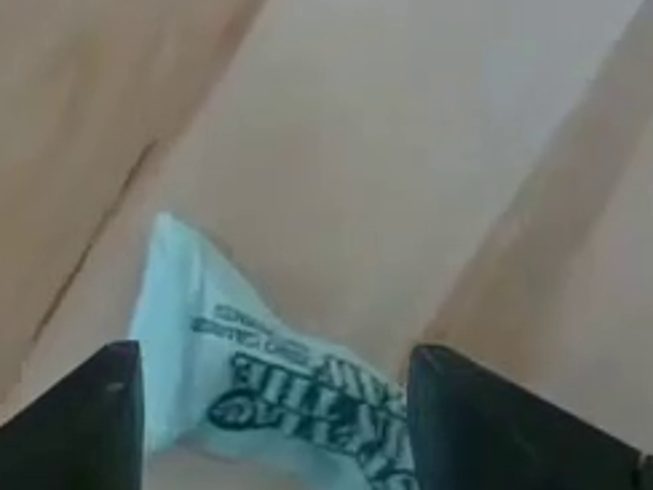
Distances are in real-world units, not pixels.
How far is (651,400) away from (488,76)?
2.09 inches

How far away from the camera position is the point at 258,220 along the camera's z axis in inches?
4.76

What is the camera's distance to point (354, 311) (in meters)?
0.125

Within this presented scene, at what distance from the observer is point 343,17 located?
11.8cm

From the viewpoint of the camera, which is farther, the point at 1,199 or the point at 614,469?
the point at 1,199

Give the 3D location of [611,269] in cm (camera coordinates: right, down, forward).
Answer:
(4.0, 0.3, 13.0)

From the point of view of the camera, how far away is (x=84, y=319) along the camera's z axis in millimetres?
119

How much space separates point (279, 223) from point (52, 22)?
0.041 m

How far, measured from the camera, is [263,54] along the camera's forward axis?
0.117 meters

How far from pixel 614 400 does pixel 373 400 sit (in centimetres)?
3.7

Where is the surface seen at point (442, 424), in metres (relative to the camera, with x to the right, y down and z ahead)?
(0.012, 0.019, 0.095)

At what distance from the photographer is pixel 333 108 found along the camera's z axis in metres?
0.120

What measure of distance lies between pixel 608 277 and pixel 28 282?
0.270 feet

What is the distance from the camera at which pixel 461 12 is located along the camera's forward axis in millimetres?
121

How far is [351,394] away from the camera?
4.71 inches

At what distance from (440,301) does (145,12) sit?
57 millimetres

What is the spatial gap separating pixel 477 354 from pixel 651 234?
0.097 feet

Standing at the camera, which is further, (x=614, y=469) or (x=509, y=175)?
(x=509, y=175)

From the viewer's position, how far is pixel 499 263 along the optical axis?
127mm

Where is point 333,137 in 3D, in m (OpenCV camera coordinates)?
(0.001, -0.015, 0.121)
